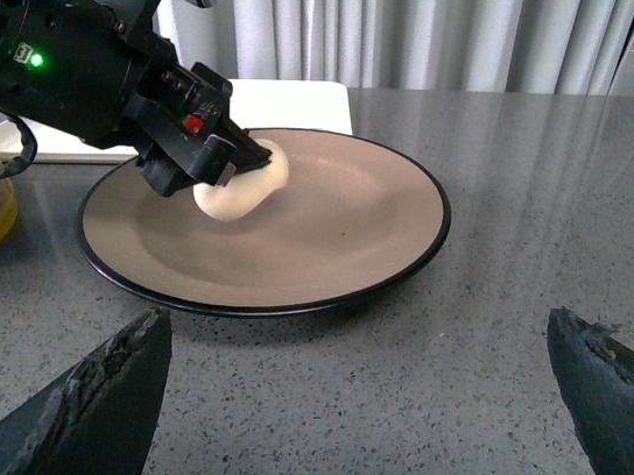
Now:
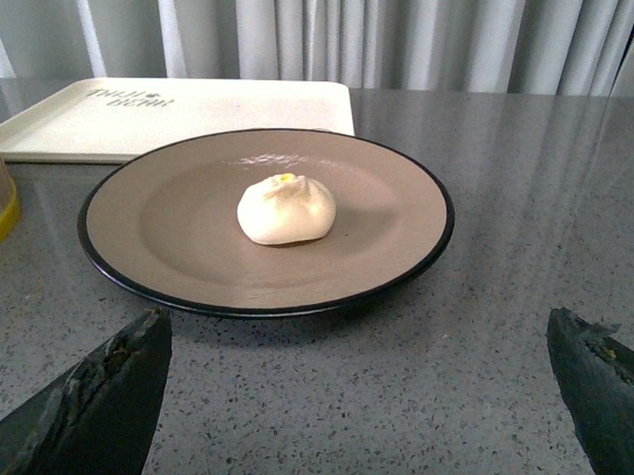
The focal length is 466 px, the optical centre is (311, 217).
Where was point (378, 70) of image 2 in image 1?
[376, 69]
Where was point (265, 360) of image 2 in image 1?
[261, 359]
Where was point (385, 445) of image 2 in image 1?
[381, 443]
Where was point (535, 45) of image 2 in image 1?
[533, 44]
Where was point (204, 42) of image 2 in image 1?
[202, 42]
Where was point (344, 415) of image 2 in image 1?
[340, 413]
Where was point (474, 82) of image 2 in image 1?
[473, 81]
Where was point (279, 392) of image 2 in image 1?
[275, 391]
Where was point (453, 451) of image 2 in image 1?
[449, 449]
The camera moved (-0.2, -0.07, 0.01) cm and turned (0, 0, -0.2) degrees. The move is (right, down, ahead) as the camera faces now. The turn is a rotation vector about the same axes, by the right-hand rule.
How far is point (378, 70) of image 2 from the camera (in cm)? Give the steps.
In image 1: (376, 69)
Lens distortion: small
Corrected for the turn = (376, 69) rotated by (0, 0, 0.2) degrees = (377, 69)
Parallax in x = 377 - 378 = -1 px, too small to triangulate
Depth ~ 68.0 cm
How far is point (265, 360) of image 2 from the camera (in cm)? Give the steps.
In image 1: (261, 359)
Lens distortion: small
Corrected for the turn = (261, 359) rotated by (0, 0, 0.2) degrees = (261, 359)
Parallax in x = 261 - 265 = -4 px, too small to triangulate
Depth ~ 23.6 cm
